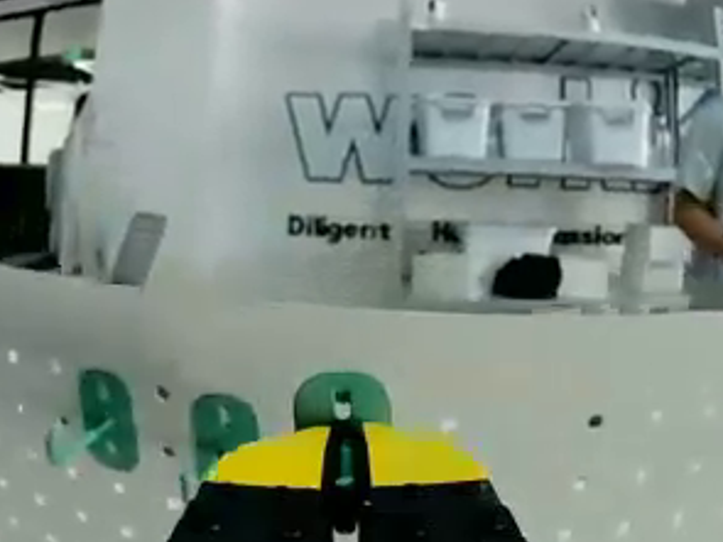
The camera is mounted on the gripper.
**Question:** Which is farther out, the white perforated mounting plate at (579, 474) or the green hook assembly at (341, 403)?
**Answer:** the white perforated mounting plate

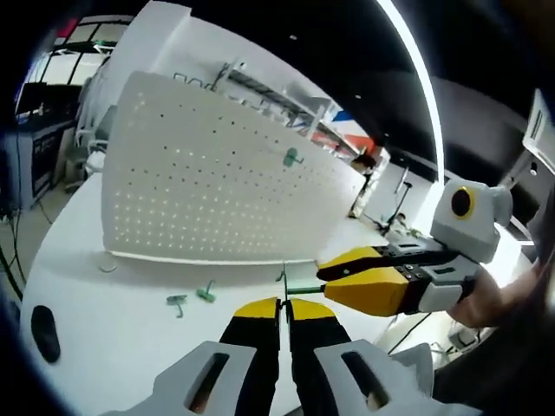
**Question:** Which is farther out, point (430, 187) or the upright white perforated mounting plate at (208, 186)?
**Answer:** point (430, 187)

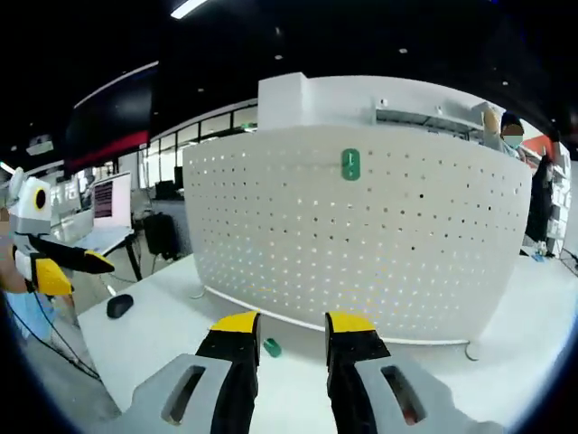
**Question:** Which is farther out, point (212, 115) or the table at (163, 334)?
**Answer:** point (212, 115)

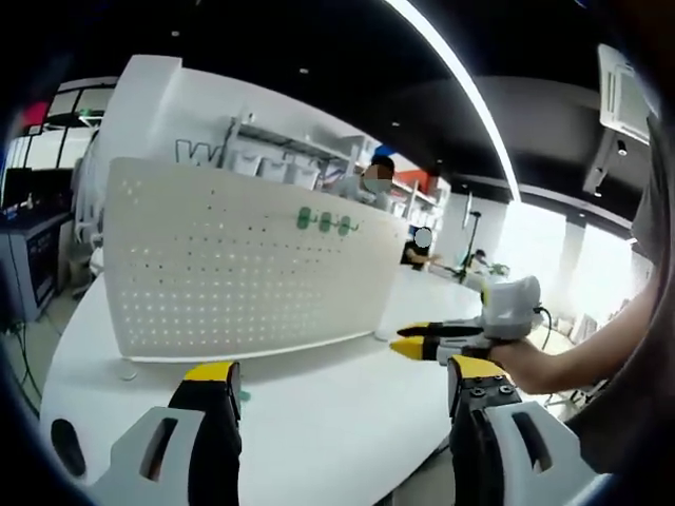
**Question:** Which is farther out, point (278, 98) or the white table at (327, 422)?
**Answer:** point (278, 98)

